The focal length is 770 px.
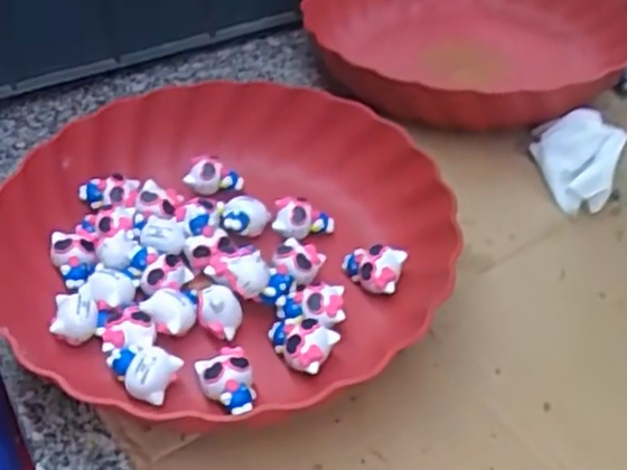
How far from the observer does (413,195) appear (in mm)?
433

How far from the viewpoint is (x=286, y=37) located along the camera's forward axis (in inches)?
24.34

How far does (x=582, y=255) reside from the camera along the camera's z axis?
455 mm

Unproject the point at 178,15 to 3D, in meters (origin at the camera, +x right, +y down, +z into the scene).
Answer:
(-0.102, -0.167, 0.575)

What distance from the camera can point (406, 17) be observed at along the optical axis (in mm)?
629

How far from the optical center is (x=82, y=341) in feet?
1.280

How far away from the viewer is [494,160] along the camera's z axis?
20.04 inches

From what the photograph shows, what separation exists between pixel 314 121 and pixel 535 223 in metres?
0.149

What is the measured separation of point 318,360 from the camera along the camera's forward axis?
0.376 meters

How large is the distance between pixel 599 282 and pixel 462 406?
0.394 feet

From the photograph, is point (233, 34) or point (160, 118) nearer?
point (160, 118)

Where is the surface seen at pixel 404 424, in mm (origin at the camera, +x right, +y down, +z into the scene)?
(44, 92, 373)

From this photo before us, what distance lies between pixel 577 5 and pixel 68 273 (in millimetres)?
429

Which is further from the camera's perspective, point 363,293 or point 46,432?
point 363,293

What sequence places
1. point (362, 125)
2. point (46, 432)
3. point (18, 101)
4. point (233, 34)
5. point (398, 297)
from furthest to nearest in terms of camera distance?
point (233, 34)
point (18, 101)
point (362, 125)
point (398, 297)
point (46, 432)

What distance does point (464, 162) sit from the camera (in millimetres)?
500

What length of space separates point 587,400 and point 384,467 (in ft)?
0.357

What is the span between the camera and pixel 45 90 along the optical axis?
557 mm

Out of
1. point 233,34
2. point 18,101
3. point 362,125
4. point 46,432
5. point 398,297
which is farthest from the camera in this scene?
point 233,34

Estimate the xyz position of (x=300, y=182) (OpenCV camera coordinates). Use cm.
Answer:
(-0.8, -3.3, 47.8)

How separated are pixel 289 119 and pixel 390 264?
128 millimetres

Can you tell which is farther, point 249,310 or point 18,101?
point 18,101

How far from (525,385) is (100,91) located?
378 mm
